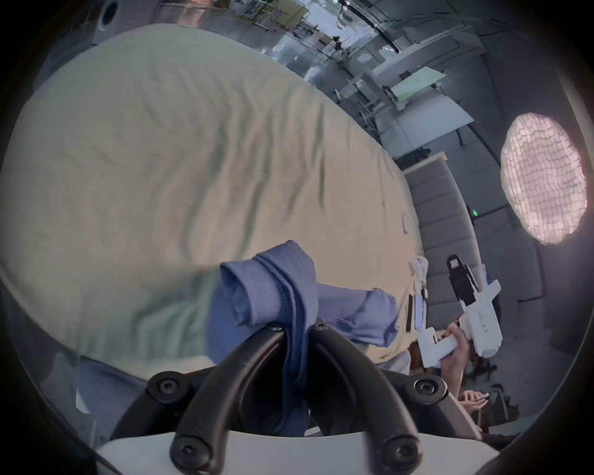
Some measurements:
* **distance camera to pixel column 381, row 226:** 586 mm.
* **viewer distance to pixel column 288, row 83:** 522 mm.
* **distant one of pixel column 226, row 132, pixel column 328, row 130:** Pixel column 328, row 130.
* **more distant of pixel column 153, row 330 / pixel column 388, row 167:** Pixel column 388, row 167.
* **pixel column 210, row 153 observed depth:** 260 mm.
* **Euclidean distance pixel column 226, row 132 to pixel column 381, row 226:** 558 mm.
